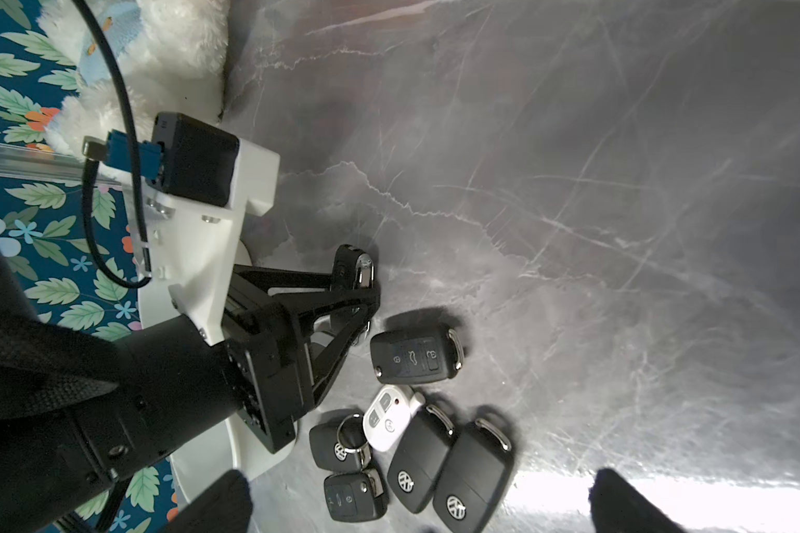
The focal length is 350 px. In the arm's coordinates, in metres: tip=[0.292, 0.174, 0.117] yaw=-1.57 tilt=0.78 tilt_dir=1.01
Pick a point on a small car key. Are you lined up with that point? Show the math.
Small car key: pixel (413, 354)
Spot straight below the gripper: (547, 383)
Offset right in the picture: about -0.074 m
Offset up in the picture: about 0.005 m
Picture right, in the arm's axes = (cos(yaw), sin(yaw)) = (cos(-1.57), sin(-1.57)) = (0.001, -1.000)
Picture up, in the arm's axes = (-sin(yaw), cos(yaw)) = (1.000, 0.001)
Move = offset right * picture right + offset up * picture up = -0.074 * (0.001, -1.000) + 0.005 * (1.000, 0.001) = (0.005, 0.074) m
New position = tip + move = (0.292, 0.174) + (0.005, 0.074) = (0.297, 0.248) m
Distance to move = sqrt(0.005^2 + 0.074^2) = 0.074 m
Lined up (within 0.02 m)? 0.074 >= 0.02, so no
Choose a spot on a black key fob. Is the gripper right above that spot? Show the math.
Black key fob: pixel (472, 482)
Spot straight below the gripper: (547, 383)
Offset right in the picture: about -0.034 m
Offset up in the picture: about -0.056 m
Picture right, in the arm's axes = (cos(yaw), sin(yaw)) = (cos(-1.57), sin(-1.57)) = (0.001, -1.000)
Picture up, in the arm's axes = (-sin(yaw), cos(yaw)) = (1.000, 0.001)
Move = offset right * picture right + offset up * picture up = -0.034 * (0.001, -1.000) + (-0.056) * (1.000, 0.001) = (-0.056, 0.034) m
New position = tip + move = (0.292, 0.174) + (-0.056, 0.034) = (0.236, 0.208) m
Distance to move = sqrt((-0.056)^2 + 0.034^2) = 0.066 m
Lined up (within 0.02 m)? 0.066 >= 0.02, so no
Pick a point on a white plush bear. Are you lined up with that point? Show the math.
White plush bear: pixel (163, 25)
Spot straight below the gripper: (547, 383)
Offset right in the picture: about -0.260 m
Offset up in the picture: about 0.221 m
Picture right, in the arm's axes = (cos(yaw), sin(yaw)) = (cos(-1.57), sin(-1.57)) = (0.001, -1.000)
Picture up, in the arm's axes = (-sin(yaw), cos(yaw)) = (1.000, 0.001)
Move = offset right * picture right + offset up * picture up = -0.260 * (0.001, -1.000) + 0.221 * (1.000, 0.001) = (0.221, 0.260) m
New position = tip + move = (0.292, 0.174) + (0.221, 0.260) = (0.513, 0.434) m
Distance to move = sqrt(0.221^2 + 0.260^2) = 0.341 m
Lined up (within 0.02 m)? 0.341 >= 0.02, so no
